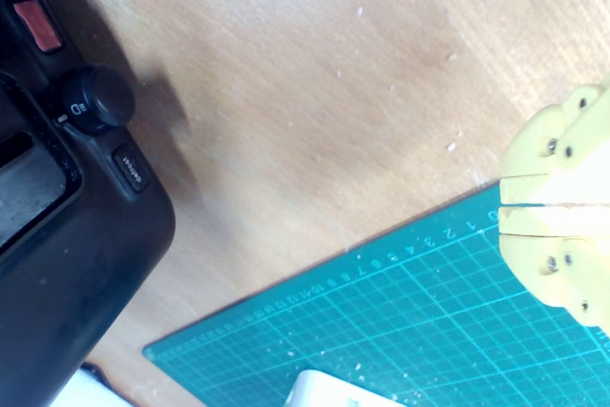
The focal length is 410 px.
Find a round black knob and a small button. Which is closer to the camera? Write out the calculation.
Round black knob: pixel (97, 95), depth ~ 23.5 cm
Small button: pixel (130, 165), depth ~ 27.6 cm
Compare the depths: 23.5 < 27.6
Closer: round black knob
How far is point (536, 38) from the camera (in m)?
0.212
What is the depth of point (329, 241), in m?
0.329
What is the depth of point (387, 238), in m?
0.306
